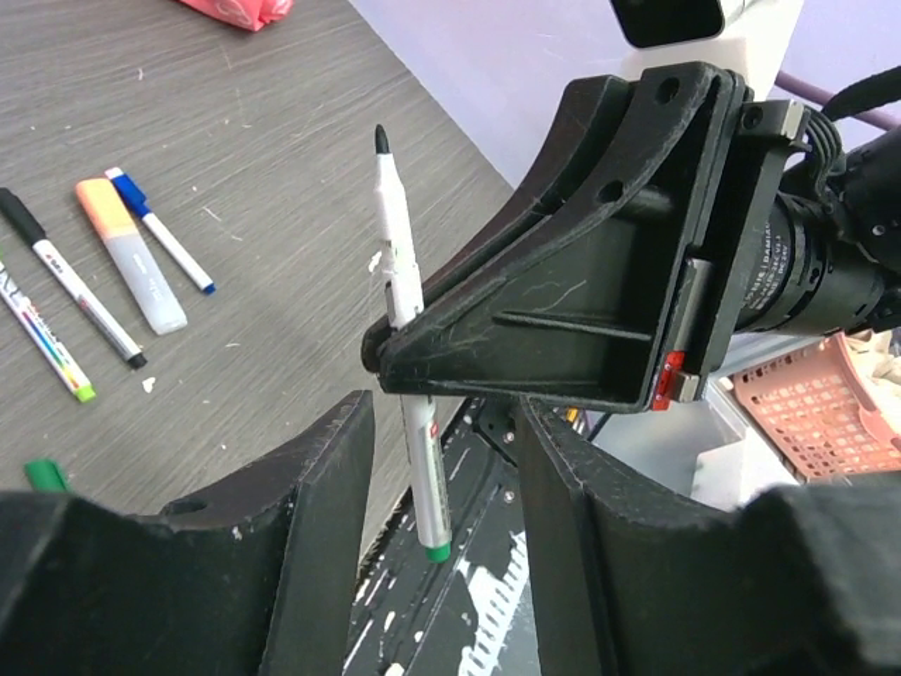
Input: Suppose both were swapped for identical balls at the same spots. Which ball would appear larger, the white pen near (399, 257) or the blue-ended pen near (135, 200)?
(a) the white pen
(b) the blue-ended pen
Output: a
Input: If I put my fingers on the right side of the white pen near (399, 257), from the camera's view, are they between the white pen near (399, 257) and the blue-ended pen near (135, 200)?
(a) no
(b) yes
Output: a
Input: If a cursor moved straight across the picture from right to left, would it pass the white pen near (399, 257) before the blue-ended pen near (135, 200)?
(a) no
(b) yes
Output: b
